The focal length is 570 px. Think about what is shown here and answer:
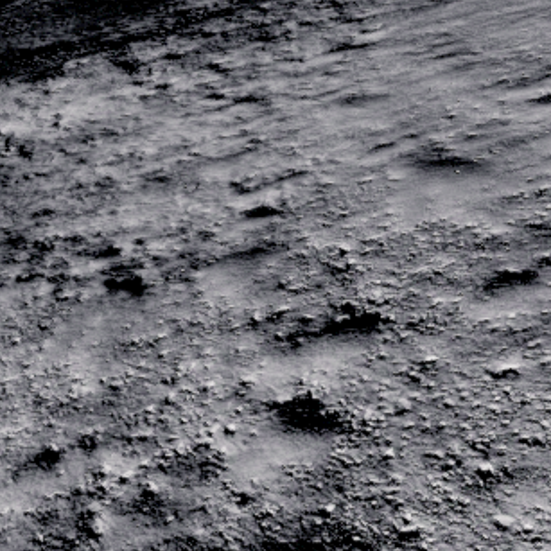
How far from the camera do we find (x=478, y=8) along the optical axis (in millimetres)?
13663

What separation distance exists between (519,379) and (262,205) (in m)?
4.95

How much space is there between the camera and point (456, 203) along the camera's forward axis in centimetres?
596

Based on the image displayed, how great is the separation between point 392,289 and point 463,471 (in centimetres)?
214

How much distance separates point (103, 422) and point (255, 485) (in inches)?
72.9

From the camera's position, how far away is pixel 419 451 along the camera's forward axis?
11.2 feet

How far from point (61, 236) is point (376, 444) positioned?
7.79 metres

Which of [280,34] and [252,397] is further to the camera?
[280,34]

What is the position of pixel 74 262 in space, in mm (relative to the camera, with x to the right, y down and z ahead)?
(-2813, -127, 8677)

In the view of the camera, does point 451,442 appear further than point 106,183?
No

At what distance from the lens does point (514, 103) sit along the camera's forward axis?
7.79 meters

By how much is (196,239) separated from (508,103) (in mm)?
4638

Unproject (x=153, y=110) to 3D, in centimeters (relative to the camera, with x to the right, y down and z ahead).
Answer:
(-320, -439, 1673)

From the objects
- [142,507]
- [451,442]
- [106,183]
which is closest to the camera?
[451,442]

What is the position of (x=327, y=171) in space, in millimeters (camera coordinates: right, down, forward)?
(765, -1410, 8147)

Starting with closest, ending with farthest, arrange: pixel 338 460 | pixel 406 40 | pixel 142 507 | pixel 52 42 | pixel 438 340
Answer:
pixel 338 460
pixel 142 507
pixel 438 340
pixel 406 40
pixel 52 42

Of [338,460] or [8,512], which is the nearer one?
[338,460]

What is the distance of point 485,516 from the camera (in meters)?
2.86

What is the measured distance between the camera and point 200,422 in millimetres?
4487

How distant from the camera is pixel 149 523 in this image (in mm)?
3787

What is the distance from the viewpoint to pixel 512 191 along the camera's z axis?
5752 mm

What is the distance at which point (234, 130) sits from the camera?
12.0 metres

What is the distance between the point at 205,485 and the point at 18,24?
40906mm
